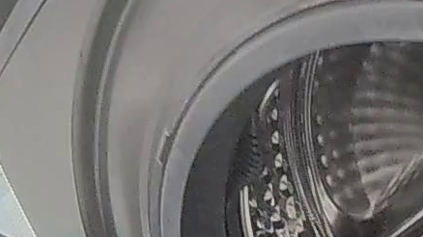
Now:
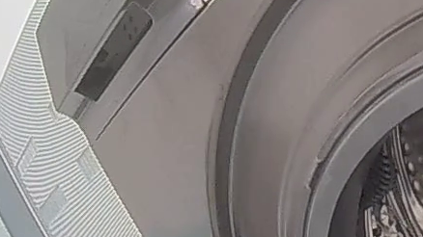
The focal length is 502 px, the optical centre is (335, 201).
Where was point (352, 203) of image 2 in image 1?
[216, 183]
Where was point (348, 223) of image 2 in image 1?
[211, 204]
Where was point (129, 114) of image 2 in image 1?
[8, 80]
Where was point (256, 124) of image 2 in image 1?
[116, 94]
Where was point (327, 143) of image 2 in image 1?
[178, 114]
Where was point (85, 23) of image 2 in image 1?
out of view
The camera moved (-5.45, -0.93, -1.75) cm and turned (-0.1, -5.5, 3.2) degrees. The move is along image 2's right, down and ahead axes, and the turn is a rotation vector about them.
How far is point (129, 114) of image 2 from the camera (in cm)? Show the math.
In image 1: (8, 80)
Lens distortion: too large to triangulate
Depth ≈ 35.4 cm
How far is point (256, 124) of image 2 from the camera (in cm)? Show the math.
In image 1: (116, 94)
Lens distortion: too large to triangulate
Depth ≈ 29.9 cm
